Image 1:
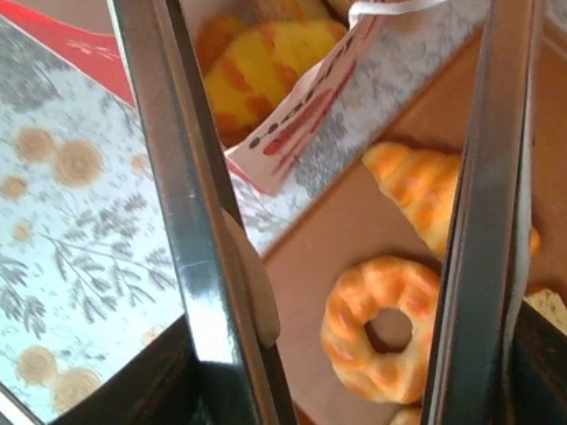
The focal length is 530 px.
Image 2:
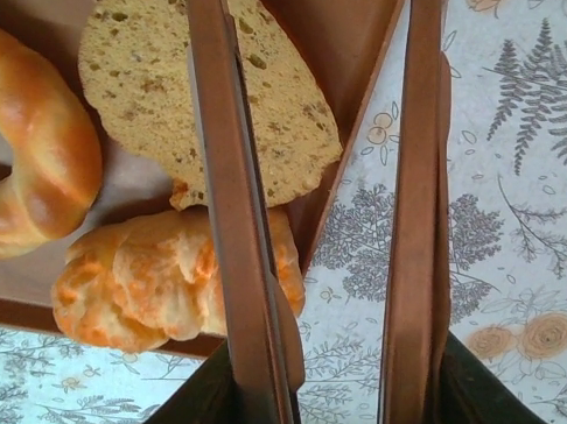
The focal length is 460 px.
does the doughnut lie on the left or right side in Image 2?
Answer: left
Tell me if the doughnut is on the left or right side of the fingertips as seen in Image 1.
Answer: right
